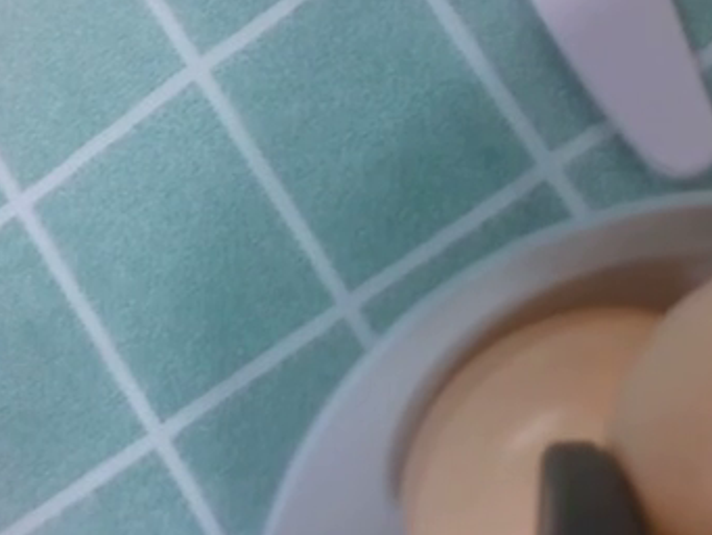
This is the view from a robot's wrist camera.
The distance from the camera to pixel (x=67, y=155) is 21 centimeters.
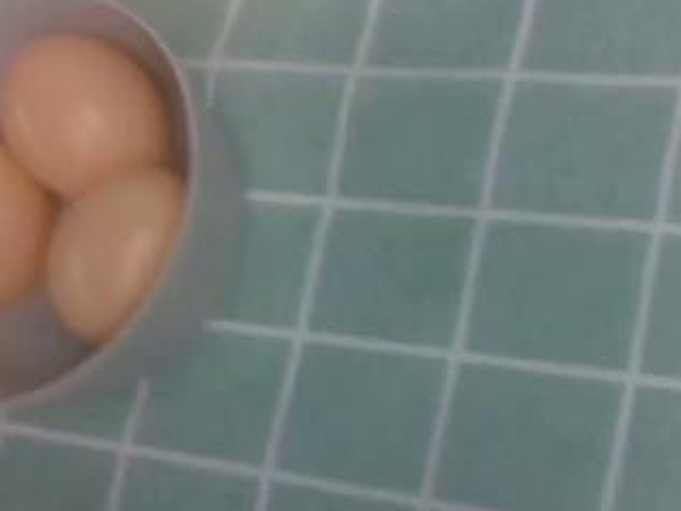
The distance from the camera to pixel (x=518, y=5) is 36 centimeters.
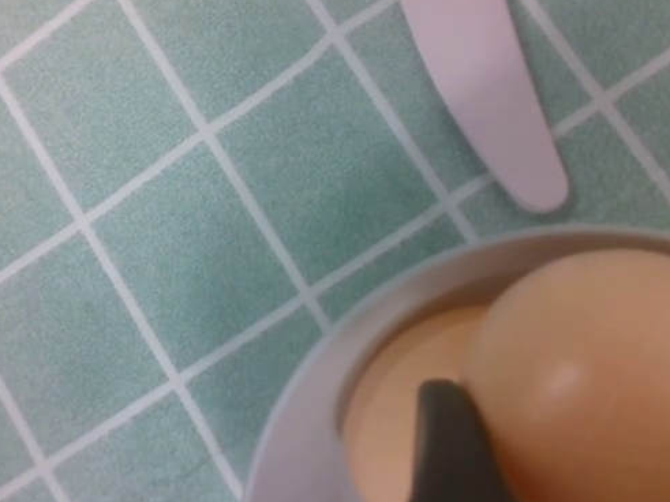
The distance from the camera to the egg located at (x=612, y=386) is 10 centimeters.
